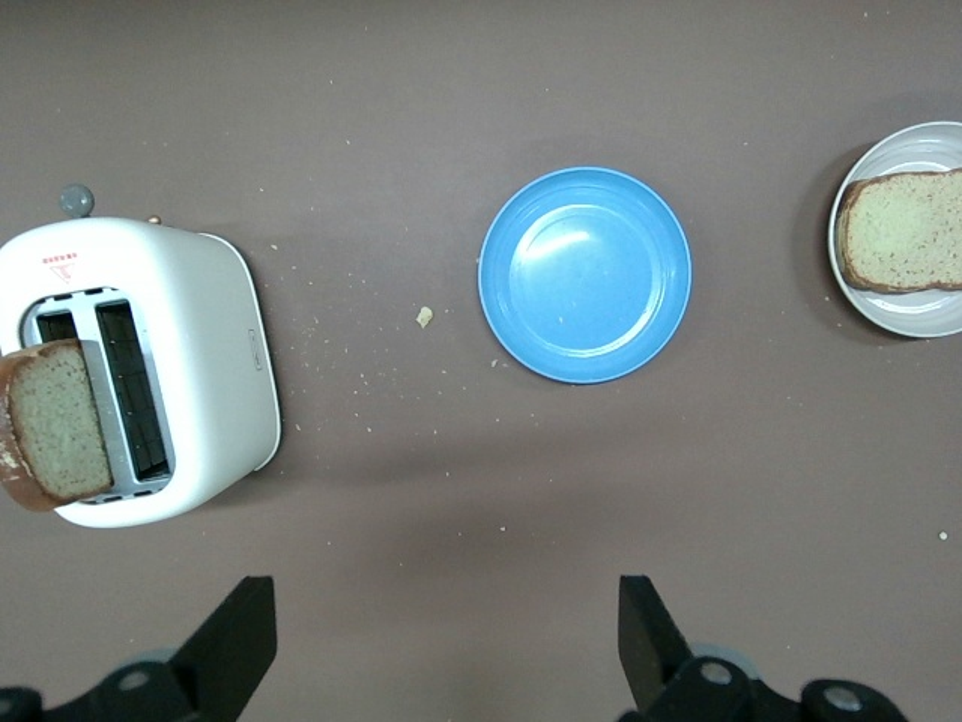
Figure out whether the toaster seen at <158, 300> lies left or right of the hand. Left.
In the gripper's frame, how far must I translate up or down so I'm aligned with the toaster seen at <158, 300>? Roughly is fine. 9 cm up.
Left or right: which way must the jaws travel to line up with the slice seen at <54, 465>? Left.
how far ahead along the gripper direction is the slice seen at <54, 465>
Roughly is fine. 20 cm.
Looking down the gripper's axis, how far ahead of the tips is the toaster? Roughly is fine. 25 cm.
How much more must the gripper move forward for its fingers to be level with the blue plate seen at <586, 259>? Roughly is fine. 40 cm.
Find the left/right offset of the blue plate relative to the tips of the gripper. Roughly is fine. 11 cm right.
